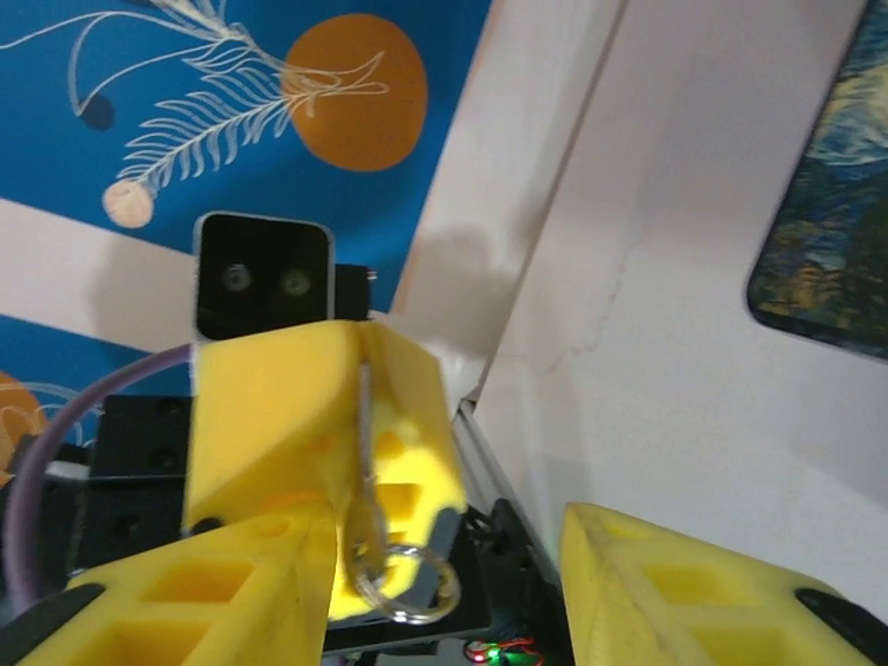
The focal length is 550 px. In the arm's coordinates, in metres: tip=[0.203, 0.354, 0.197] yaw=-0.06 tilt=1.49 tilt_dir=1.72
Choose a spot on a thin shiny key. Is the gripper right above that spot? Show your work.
Thin shiny key: pixel (365, 458)
Spot straight below the gripper: (449, 527)
Gap right in the image: about 0.011 m, after correcting for the viewing angle (in raw pixels, the point is left of the landing spot)
Gap up in the image: about 0.001 m
Image right, in the arm's axes = (cos(yaw), sin(yaw)) = (cos(-0.06), sin(-0.06)) = (0.998, -0.060)
Image up, in the arm's axes = (-sin(yaw), cos(yaw)) = (0.060, 0.998)
Move = gap right * image right + gap up * image up = 0.011 * (0.998, -0.060) + 0.001 * (0.060, 0.998) = (0.011, 0.000) m
Target = tip + move = (0.203, 0.354) + (0.011, 0.000) = (0.214, 0.354) m
Length of the move = sqrt(0.011^2 + 0.000^2) = 0.011 m
Lined up (within 0.02 m)? 0.011 < 0.02, so yes
